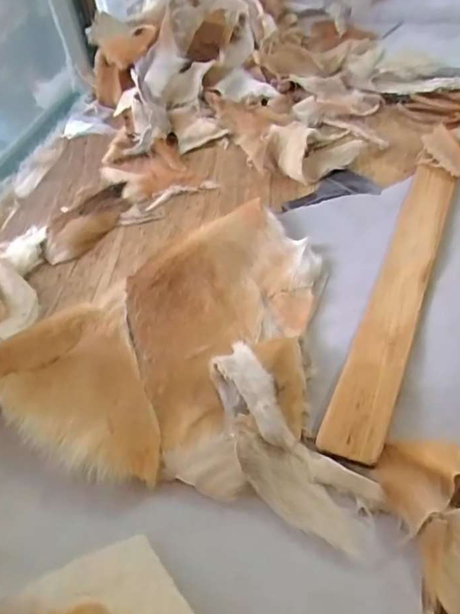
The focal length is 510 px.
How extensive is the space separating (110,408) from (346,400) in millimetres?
210

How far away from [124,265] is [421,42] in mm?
649

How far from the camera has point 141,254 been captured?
2.096ft

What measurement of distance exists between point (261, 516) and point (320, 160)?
1.618 feet

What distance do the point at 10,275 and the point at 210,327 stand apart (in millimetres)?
263

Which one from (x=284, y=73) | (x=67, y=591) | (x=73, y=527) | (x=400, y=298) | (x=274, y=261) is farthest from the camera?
(x=284, y=73)

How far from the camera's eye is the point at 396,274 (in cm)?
54.3

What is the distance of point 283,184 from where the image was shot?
0.704 m

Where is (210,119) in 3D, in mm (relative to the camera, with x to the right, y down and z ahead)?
(-30, -288, 791)

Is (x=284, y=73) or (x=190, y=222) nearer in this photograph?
(x=190, y=222)

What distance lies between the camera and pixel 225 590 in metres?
0.371

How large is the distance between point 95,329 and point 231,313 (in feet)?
0.455

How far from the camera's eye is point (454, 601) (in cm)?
35.2

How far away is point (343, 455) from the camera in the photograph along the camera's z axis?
0.419m

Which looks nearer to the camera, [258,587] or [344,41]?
[258,587]

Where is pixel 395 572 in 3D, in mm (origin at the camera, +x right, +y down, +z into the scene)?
(119, 190, 365)

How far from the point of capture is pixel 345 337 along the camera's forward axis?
0.516m

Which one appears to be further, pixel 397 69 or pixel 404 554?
pixel 397 69

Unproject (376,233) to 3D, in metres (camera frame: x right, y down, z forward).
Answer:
(0.172, -0.086, 0.605)

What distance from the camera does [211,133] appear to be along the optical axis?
77.9 cm

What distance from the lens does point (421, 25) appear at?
870 mm

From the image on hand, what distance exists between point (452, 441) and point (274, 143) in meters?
0.472

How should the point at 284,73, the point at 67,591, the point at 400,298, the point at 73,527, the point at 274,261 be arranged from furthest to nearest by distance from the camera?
the point at 284,73
the point at 274,261
the point at 400,298
the point at 73,527
the point at 67,591
